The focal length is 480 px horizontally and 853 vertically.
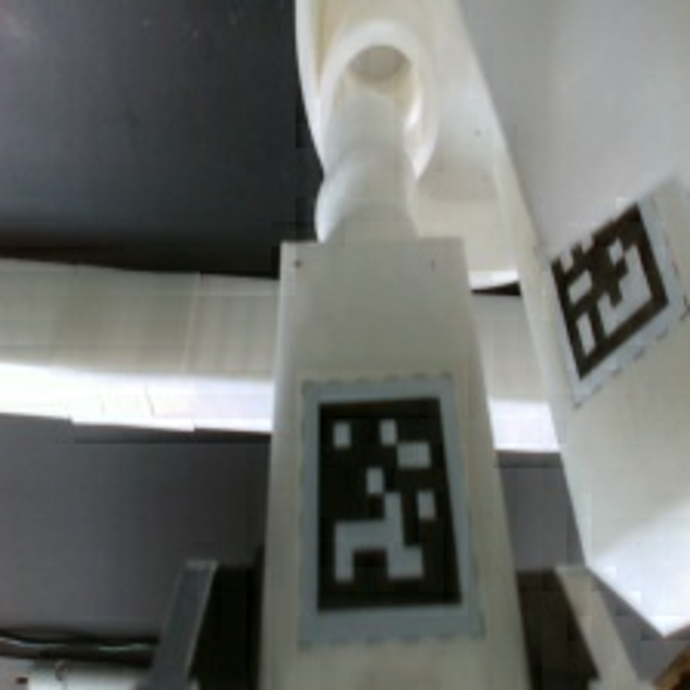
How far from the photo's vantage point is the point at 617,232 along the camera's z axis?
101 millimetres

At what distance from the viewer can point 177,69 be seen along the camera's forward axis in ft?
0.525

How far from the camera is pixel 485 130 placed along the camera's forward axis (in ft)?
0.499

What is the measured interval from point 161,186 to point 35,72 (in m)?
0.044

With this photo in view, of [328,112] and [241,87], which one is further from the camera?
[241,87]

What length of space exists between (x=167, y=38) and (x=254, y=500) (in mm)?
173

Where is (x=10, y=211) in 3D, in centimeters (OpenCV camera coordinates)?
(-13.3, -2.8, 19.1)

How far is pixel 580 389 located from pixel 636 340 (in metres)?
0.012

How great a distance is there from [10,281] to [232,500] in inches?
5.25

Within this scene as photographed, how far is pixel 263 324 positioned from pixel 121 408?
59 mm

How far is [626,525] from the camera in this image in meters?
0.092

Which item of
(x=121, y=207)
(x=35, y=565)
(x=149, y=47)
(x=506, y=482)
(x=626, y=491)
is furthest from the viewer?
(x=35, y=565)

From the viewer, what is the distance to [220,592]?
0.082 meters

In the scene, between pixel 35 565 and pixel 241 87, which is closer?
pixel 241 87

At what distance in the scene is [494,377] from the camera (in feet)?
0.620

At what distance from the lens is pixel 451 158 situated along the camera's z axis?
0.158m

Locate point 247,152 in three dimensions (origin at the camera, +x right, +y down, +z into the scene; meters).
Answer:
(-0.037, -0.038, 0.174)

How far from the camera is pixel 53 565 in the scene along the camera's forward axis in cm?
34.3

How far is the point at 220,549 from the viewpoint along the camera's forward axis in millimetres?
323

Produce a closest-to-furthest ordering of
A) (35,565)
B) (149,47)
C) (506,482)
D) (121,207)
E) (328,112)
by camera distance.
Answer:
(328,112)
(149,47)
(121,207)
(506,482)
(35,565)

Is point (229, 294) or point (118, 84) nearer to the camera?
point (118, 84)

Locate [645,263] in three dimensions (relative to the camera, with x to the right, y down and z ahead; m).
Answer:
(0.058, -0.008, 0.097)

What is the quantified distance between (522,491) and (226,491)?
16.9cm
